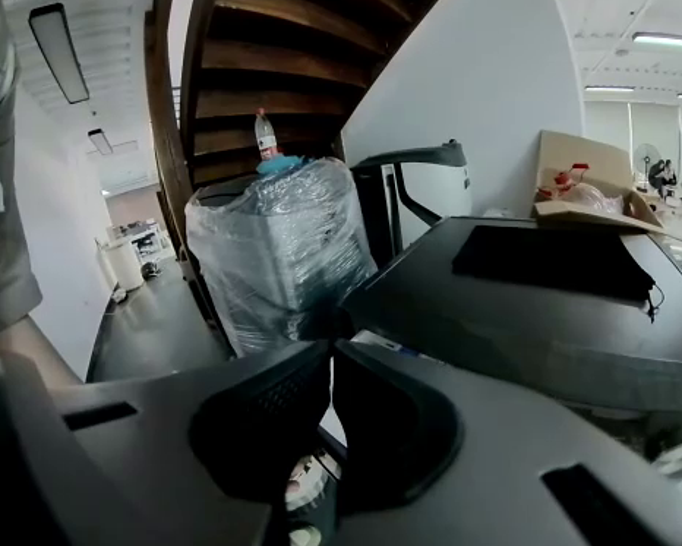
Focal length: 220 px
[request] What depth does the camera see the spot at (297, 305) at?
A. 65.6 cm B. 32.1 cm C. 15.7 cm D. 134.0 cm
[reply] A
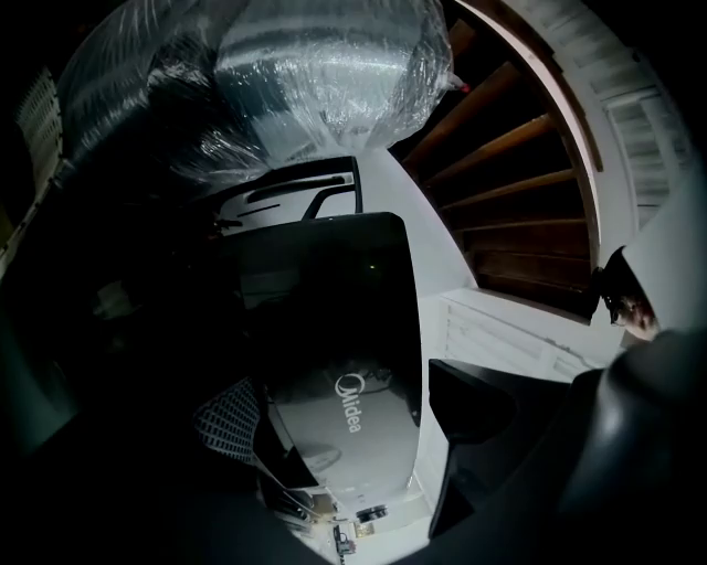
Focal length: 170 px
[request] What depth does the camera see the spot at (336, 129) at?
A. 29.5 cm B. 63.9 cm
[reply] A
